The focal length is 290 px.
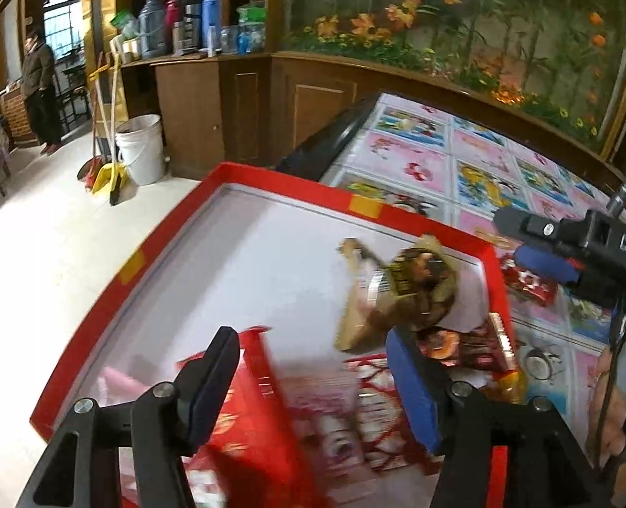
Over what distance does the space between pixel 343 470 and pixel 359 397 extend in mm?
38

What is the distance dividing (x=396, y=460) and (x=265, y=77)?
1449mm

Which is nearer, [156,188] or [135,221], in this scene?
[135,221]

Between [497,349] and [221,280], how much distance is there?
0.628ft

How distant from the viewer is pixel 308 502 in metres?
0.086

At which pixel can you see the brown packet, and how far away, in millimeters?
(404, 291), 165 millimeters

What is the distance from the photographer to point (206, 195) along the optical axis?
0.237 meters

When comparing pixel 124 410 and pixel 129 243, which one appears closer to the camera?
pixel 124 410

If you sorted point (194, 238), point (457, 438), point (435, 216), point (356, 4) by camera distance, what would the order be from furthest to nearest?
1. point (356, 4)
2. point (435, 216)
3. point (194, 238)
4. point (457, 438)

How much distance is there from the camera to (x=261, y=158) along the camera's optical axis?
4.978 feet

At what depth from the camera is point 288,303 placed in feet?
0.620

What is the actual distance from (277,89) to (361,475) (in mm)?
1451

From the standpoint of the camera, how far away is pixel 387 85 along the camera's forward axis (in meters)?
1.092

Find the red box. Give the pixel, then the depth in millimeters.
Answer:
[423,224], 237 millimeters

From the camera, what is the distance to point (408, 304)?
0.163m

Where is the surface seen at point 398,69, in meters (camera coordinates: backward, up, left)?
(-1.052, 0.794, -0.367)

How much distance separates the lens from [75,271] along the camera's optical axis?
3.469 ft

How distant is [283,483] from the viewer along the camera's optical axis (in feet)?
0.301

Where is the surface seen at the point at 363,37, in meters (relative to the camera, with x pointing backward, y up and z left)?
(-1.013, 0.942, -0.221)
